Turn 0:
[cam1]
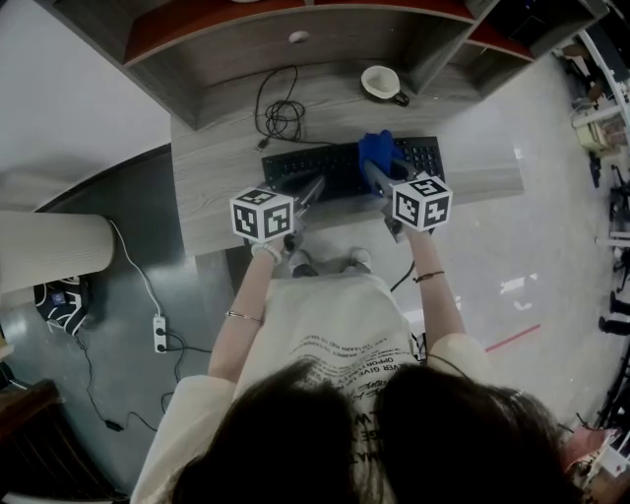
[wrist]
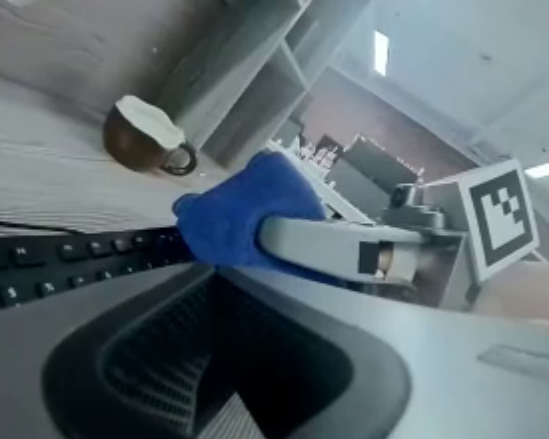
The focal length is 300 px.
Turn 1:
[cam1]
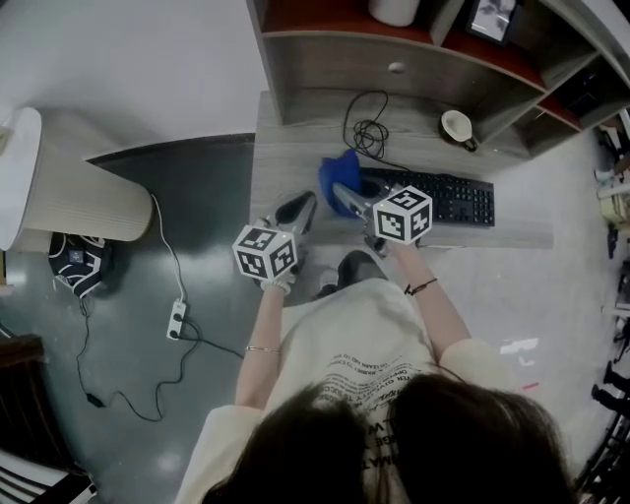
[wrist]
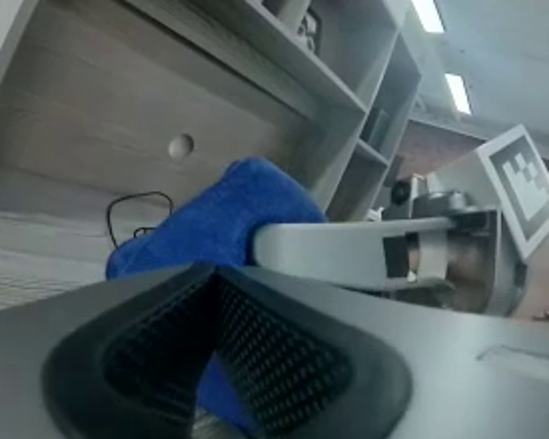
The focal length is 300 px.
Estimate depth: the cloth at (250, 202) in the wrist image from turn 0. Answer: 211 mm
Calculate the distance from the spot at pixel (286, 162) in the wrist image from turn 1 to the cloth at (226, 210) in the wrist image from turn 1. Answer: 587 mm
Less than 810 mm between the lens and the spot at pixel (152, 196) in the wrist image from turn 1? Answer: Yes
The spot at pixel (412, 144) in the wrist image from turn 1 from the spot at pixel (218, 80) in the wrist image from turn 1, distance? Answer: 5774 mm
